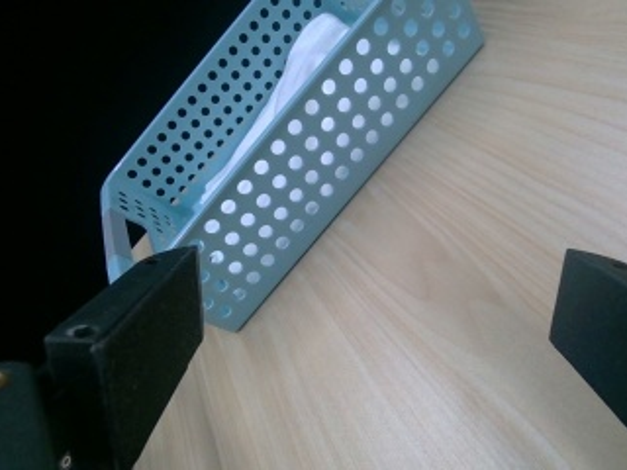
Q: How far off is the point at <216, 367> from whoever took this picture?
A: about 30.2 cm
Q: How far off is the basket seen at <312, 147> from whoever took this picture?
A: about 26.1 cm
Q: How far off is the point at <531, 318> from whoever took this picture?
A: about 17.9 cm
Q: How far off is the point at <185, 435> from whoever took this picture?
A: about 28.8 cm
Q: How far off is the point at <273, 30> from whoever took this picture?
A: about 40.9 cm
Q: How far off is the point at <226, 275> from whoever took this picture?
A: about 27.4 cm
